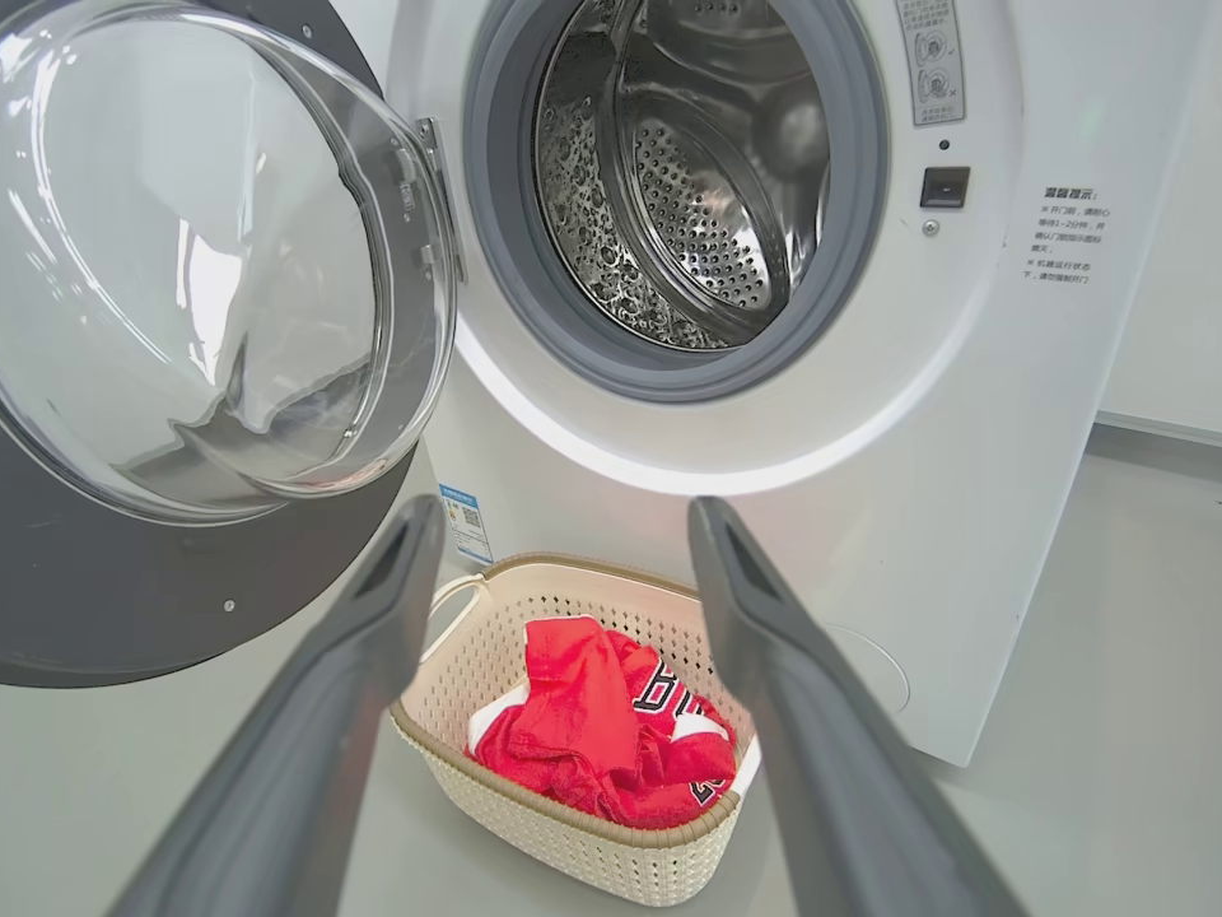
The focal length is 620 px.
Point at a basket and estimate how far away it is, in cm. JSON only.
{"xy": [651, 867], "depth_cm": 38.6}
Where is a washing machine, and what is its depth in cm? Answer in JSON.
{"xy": [780, 237], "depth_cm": 55.1}
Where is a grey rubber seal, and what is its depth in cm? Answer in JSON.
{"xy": [646, 371], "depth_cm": 47.5}
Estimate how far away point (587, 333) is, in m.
0.490
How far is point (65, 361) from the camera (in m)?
0.264
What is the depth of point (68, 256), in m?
0.257
